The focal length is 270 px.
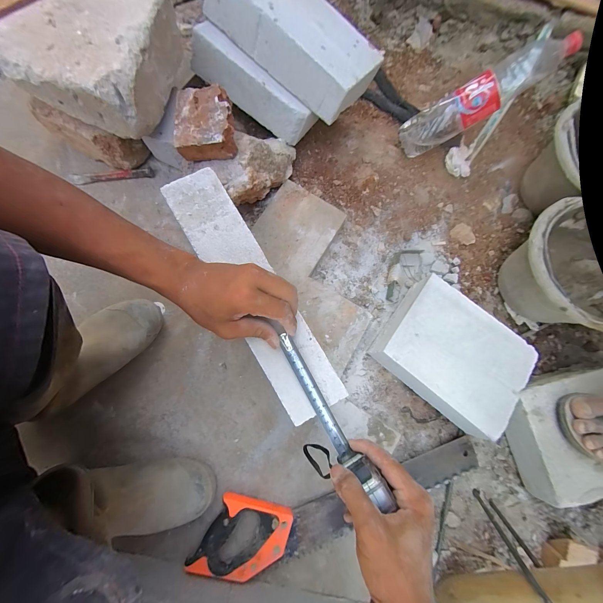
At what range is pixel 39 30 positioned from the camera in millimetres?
378

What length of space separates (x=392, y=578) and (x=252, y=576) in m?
0.336

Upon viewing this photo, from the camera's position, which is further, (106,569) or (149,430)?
(149,430)

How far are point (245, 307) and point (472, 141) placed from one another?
0.742 metres

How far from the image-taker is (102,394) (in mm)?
489

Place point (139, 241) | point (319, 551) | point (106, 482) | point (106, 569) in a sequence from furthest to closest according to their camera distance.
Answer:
point (319, 551) → point (106, 482) → point (139, 241) → point (106, 569)

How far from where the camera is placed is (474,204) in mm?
676

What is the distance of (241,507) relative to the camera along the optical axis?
440 mm

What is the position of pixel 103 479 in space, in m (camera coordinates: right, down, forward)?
(-0.298, 0.267, 0.405)

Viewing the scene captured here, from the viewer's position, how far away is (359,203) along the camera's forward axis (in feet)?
2.064

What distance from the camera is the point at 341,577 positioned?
1.525 feet

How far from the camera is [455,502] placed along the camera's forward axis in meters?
0.523

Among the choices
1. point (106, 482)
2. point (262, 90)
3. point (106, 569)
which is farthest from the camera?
point (262, 90)

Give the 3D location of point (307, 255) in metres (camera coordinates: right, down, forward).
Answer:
(0.012, -0.095, 0.554)

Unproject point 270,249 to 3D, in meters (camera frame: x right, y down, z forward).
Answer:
(-0.065, -0.107, 0.554)

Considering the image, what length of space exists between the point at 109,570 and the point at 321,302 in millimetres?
441

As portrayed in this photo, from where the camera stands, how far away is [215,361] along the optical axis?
1.662 ft

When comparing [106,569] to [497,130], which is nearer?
[106,569]

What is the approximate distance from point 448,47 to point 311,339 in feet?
3.261

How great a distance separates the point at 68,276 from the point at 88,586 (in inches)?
21.04

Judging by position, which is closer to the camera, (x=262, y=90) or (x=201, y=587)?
(x=201, y=587)

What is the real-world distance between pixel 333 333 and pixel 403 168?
455 millimetres

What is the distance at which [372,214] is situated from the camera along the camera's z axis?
0.630 metres
